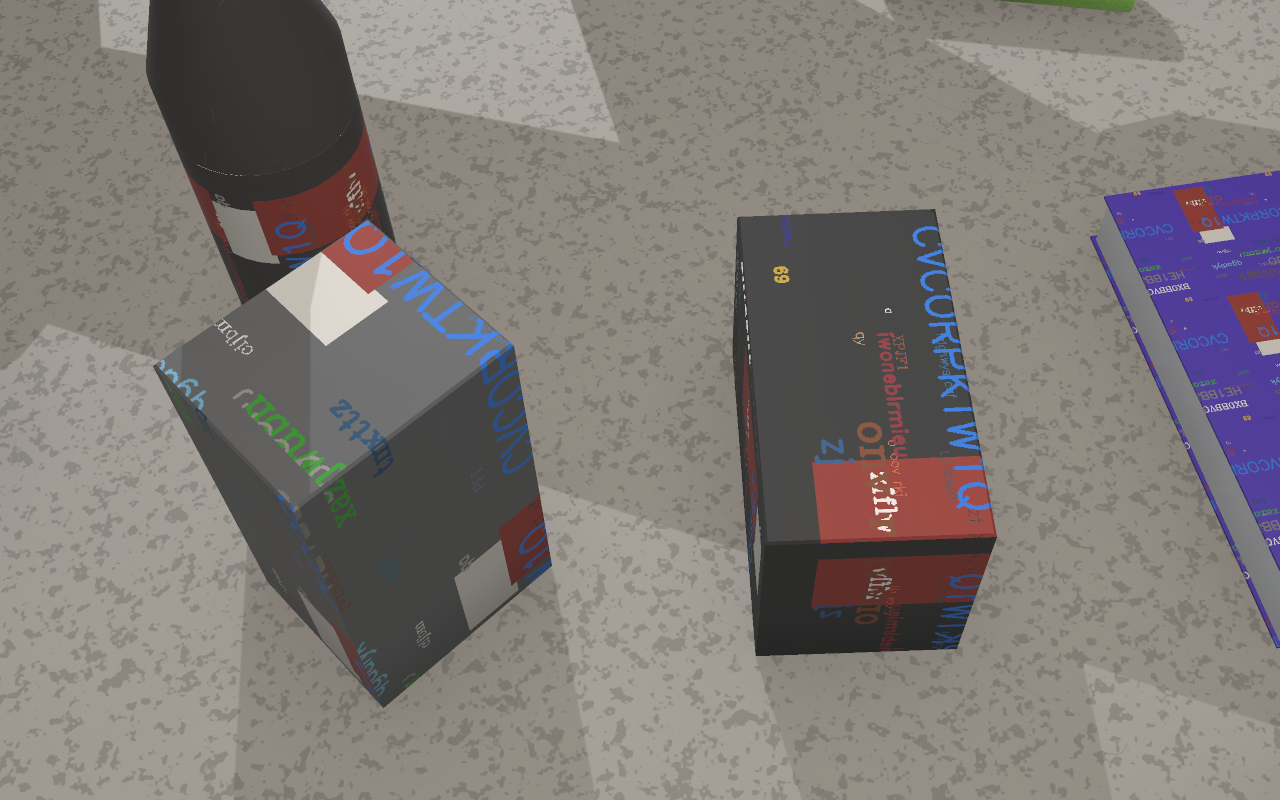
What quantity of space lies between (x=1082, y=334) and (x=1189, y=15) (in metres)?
0.192

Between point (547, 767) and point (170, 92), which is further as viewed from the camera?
point (547, 767)

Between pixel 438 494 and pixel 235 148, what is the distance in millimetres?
124

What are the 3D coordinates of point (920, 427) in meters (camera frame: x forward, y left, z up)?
(0.428, -0.084, -0.008)

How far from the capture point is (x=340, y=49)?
43.9cm

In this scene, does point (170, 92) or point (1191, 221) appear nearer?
point (170, 92)

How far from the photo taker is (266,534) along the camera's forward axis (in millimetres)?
421

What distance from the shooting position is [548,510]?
0.505m

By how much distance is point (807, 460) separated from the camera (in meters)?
0.422

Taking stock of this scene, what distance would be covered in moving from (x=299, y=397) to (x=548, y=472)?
14.9cm

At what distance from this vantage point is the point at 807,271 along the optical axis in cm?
46.3

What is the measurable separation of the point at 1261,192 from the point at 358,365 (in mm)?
359

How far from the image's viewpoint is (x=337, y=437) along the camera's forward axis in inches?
14.60

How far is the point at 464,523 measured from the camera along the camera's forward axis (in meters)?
0.428

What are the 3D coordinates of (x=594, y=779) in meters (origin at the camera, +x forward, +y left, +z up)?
(0.449, 0.014, -0.119)

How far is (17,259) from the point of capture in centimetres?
57.8
